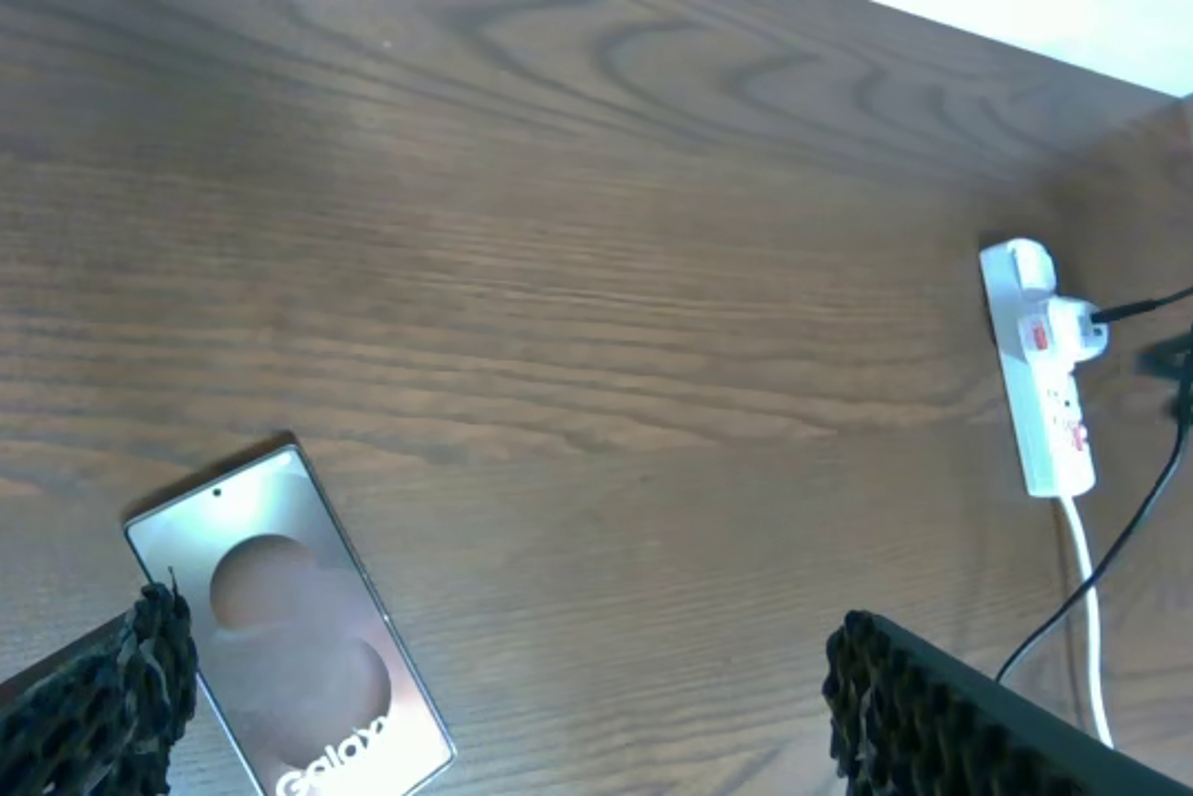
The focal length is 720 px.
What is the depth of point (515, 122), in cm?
41.2
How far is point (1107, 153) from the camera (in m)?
0.719
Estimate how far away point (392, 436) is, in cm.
35.0
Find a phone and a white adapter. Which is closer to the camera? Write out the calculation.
Phone: at (314, 693), depth ≈ 30.8 cm
White adapter: at (1052, 334), depth ≈ 53.0 cm
Compare the depths: 30.8 < 53.0
Answer: phone
